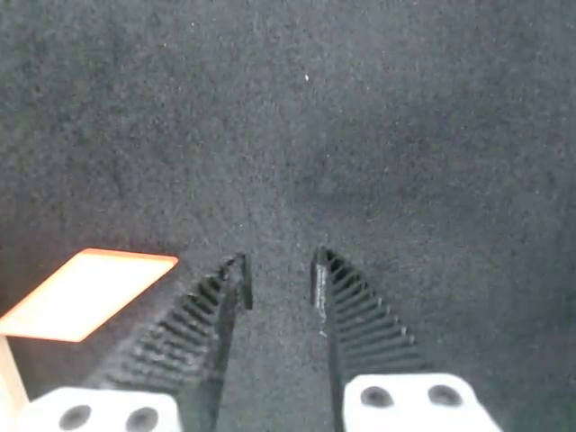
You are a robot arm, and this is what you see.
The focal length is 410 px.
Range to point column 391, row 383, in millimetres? 77
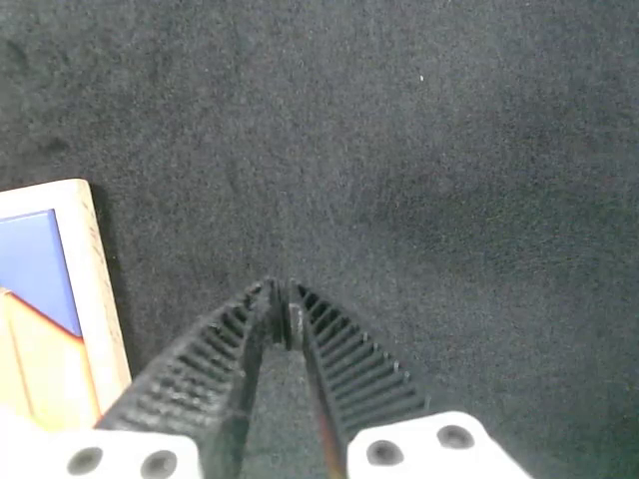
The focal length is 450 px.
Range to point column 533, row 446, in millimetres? 169
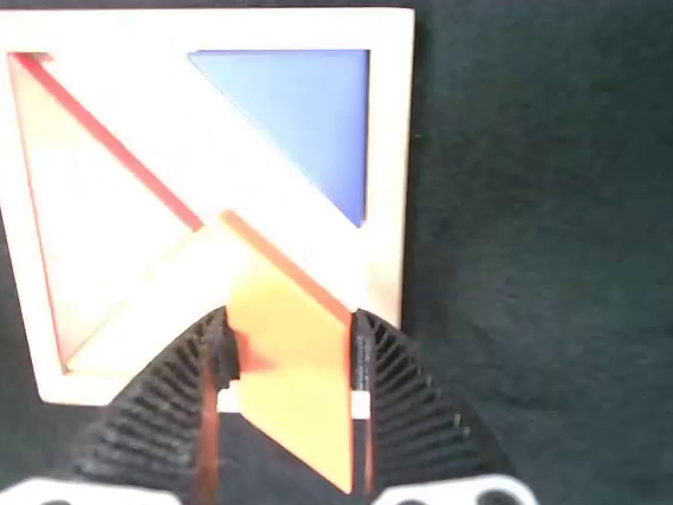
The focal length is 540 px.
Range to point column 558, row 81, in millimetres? 146
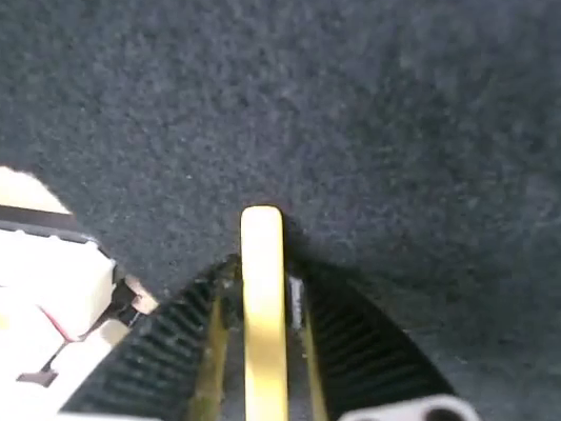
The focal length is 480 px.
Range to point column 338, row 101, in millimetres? 82
